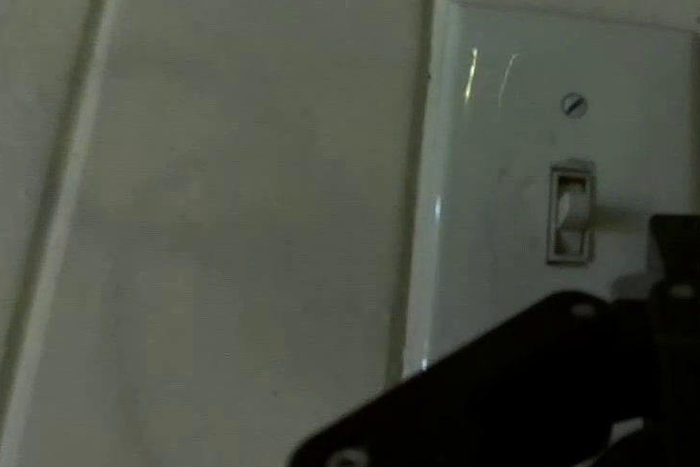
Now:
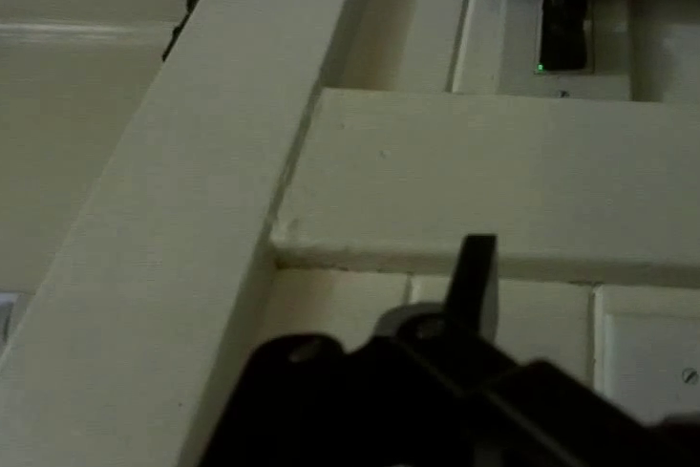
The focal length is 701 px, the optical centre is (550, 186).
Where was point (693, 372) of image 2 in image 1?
[580, 100]
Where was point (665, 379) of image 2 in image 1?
[535, 109]
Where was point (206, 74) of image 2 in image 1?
out of view
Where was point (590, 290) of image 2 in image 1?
out of view
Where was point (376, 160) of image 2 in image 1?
out of view
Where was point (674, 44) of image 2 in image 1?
out of view
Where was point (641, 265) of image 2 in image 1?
out of view
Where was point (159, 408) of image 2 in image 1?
out of view
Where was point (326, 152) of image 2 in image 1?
out of view
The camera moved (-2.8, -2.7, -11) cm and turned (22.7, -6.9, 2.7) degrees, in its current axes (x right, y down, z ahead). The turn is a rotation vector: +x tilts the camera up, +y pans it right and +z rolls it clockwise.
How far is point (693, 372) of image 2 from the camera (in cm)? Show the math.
In image 1: (580, 100)
Lens distortion: small
Corrected for the turn = (580, 100) rotated by (-22.7, 6.9, -2.7) degrees = (671, 381)
Parallax in x = 671 - 693 = -22 px
Pixels from centre = 671 - 550 = 121 px
Depth = (focal length * move right - pixels from centre * move ahead) / parallax = (701 * (-2.8) - 121 * (-11)) / (-22) = (-1962.8 - (-1331)) / (-22) = -631.8 / (-22) = 28.7 cm
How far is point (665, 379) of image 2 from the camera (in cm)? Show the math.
In image 1: (535, 109)
Lens distortion: small
Corrected for the turn = (535, 109) rotated by (-22.7, 6.9, -2.7) degrees = (625, 392)
Parallax in x = 625 - 665 = -40 px
Pixels from centre = 625 - 550 = 75 px
Depth = (focal length * move right - pixels from centre * move ahead) / parallax = (701 * (-2.8) - 75 * (-11)) / (-40) = (-1962.8 - (-825)) / (-40) = -1137.8 / (-40) = 28.4 cm
